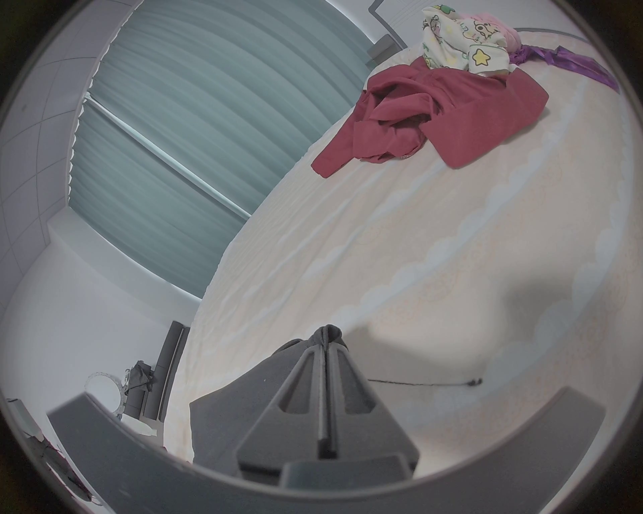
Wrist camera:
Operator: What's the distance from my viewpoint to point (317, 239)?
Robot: 23.1 centimetres
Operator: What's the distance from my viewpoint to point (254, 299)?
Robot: 28.6 centimetres
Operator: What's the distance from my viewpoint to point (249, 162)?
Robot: 123.7 centimetres
